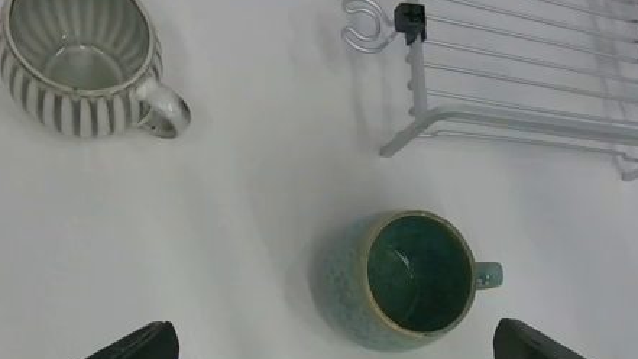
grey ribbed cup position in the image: (80, 52)
